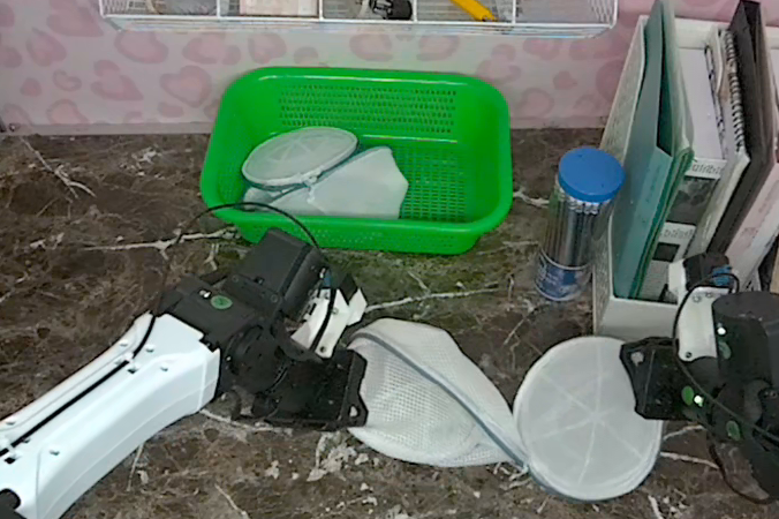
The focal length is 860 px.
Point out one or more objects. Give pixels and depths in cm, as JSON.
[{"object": "black binder", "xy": [750, 50], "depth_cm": 86.5}, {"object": "pencil tube blue lid standing", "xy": [592, 178], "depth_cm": 90.2}, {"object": "green plastic basket", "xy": [402, 157], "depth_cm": 119.9}, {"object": "white mesh bag in basket", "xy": [307, 170], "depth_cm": 108.2}]
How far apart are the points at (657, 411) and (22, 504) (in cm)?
52.8
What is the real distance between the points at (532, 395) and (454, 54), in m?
0.492
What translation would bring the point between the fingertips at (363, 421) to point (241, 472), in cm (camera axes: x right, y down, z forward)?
-12.9, 7.7, 8.8
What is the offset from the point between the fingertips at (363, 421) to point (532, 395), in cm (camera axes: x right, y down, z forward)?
17.8, -0.8, 7.6
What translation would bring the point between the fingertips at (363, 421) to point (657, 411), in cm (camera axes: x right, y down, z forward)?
25.5, -2.9, -7.7
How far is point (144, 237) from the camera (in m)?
1.118
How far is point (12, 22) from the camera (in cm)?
114.1
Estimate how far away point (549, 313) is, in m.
1.033
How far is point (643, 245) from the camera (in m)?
0.872
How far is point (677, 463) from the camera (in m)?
0.918
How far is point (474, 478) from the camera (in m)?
0.906
